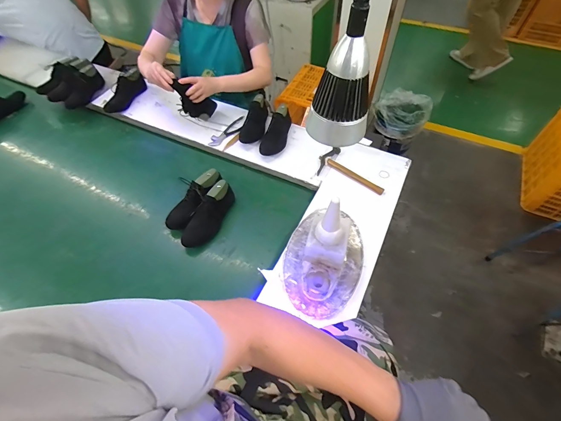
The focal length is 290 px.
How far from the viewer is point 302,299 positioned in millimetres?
732

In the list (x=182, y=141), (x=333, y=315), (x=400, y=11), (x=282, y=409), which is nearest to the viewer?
(x=282, y=409)

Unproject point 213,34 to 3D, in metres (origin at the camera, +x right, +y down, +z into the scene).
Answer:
(-0.267, -0.705, 1.162)

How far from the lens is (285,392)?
51.3cm

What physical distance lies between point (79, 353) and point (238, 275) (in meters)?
0.69

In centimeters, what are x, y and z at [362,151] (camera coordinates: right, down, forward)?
(30.2, -21.7, 106.7)

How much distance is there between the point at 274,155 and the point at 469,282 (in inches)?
46.80

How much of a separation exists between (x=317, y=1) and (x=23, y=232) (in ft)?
5.76

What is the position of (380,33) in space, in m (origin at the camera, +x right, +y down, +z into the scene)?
(0.509, -0.906, 1.485)

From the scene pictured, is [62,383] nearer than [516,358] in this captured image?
Yes

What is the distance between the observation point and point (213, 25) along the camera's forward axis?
3.767 ft

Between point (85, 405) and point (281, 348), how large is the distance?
0.24m

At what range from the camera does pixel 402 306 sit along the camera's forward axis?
1476 mm

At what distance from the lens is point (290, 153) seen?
105.1 centimetres

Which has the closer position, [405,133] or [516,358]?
[516,358]

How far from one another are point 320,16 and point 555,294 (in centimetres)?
193.6

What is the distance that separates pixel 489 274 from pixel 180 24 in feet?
6.50

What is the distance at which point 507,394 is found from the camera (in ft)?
4.09

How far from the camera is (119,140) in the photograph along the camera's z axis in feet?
4.14

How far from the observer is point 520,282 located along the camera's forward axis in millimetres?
1555

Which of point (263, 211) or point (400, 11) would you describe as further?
point (400, 11)

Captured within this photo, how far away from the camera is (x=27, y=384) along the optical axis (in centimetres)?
14.9

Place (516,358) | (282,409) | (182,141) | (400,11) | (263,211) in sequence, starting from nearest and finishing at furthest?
(282,409) < (263,211) < (182,141) < (516,358) < (400,11)
